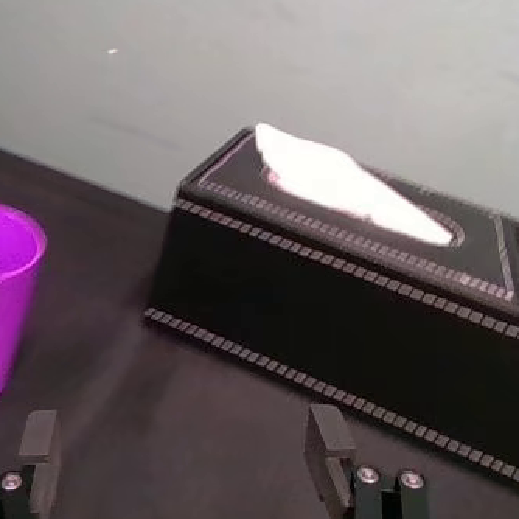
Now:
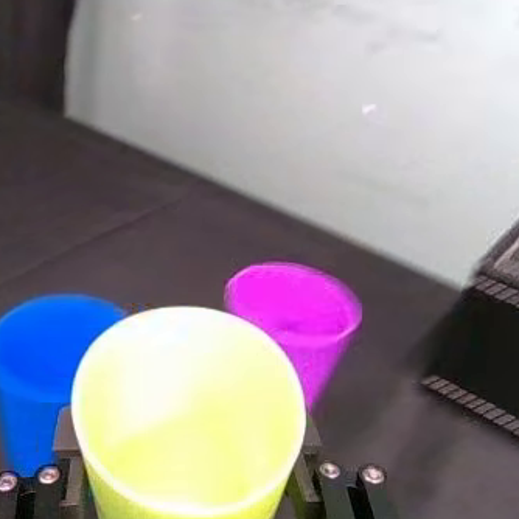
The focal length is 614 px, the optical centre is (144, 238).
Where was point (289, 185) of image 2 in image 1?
[41, 136]
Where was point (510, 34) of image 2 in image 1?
out of view
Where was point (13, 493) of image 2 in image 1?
on the gripper
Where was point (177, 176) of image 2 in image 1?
out of view
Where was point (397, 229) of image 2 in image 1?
[147, 174]
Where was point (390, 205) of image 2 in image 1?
[139, 151]
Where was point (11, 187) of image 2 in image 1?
out of view
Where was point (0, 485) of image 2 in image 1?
on the gripper
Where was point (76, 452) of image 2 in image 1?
on the gripper
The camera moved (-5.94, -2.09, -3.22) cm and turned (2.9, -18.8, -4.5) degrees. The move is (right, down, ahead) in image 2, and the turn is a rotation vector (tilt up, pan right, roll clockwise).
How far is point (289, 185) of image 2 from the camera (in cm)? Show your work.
In image 1: (41, 136)
Lens distortion: small
Without the rotation = (41, 136) rotated by (-2.9, 18.8, 4.5) degrees = (251, 168)
Shift in x = 251 - 289 = -38 px
Pixels from centre = 251 - 144 = 107 px
Depth = (focal length × move right - pixels from centre × move ahead) / shift = (614 × (-5.94) - 107 × (-3.22)) / (-38) = (-3647.16 - (-344.54)) / (-38) = -3302.62 / (-38) = 86.9 cm
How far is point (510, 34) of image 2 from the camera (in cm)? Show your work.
In image 1: out of view, so can't triangulate
Depth by eye ≈ 63.1 cm
